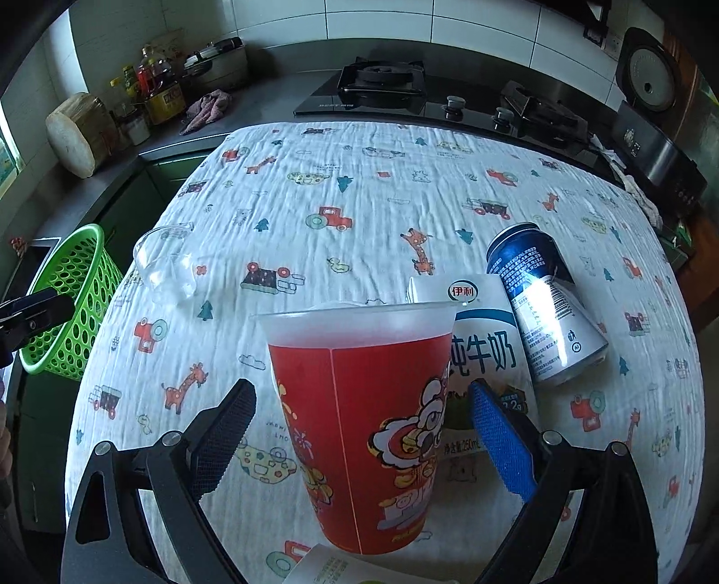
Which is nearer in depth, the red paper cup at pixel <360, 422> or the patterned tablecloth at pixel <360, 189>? The nearer one is the red paper cup.
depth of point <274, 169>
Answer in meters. The camera is 0.305 m from point <274, 169>.
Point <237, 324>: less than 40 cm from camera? yes
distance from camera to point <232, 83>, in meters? 0.581 m from the camera.
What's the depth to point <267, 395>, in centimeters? It's about 17.4 cm away.
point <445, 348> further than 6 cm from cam yes
